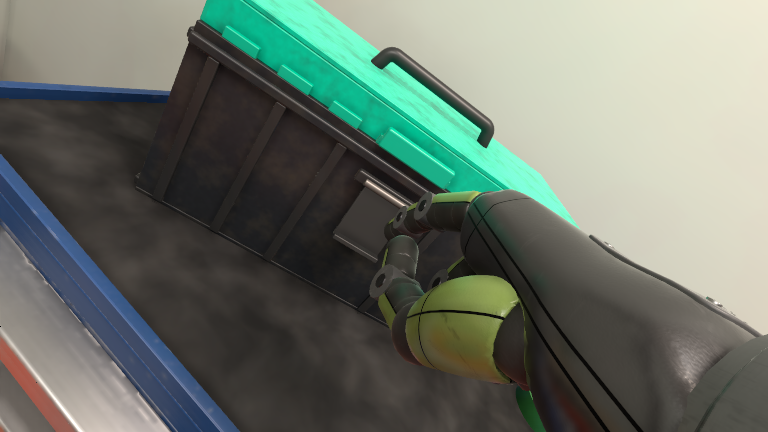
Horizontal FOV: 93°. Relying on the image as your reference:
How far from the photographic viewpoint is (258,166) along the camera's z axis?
0.929 feet

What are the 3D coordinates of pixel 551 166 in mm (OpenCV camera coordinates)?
(239, -71, 526)

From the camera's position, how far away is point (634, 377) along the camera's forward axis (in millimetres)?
63

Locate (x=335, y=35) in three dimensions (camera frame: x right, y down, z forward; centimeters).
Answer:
(-4.0, -14.8, 30.2)

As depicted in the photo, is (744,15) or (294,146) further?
(744,15)

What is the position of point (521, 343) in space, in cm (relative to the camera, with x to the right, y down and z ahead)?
(3.3, 3.0, 8.8)

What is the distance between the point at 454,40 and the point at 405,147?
355mm

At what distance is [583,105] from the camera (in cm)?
49.2

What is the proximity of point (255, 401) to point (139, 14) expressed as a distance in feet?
2.871

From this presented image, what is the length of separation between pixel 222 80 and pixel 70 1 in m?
0.946

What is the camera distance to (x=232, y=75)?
25.0cm

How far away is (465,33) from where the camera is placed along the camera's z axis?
1.737 ft

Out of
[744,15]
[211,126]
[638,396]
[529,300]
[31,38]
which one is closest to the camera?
[638,396]

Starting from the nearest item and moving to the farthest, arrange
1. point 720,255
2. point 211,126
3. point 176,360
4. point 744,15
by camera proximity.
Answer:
point 176,360 < point 211,126 < point 744,15 < point 720,255

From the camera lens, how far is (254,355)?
0.261m

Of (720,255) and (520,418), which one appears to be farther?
(720,255)

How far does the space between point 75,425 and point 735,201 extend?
2.181ft

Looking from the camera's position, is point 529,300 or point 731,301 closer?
point 529,300

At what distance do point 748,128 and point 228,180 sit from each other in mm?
571

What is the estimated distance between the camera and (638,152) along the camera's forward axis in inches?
18.92

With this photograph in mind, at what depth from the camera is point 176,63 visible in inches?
30.14

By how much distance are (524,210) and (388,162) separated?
167mm

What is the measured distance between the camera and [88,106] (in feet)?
1.107
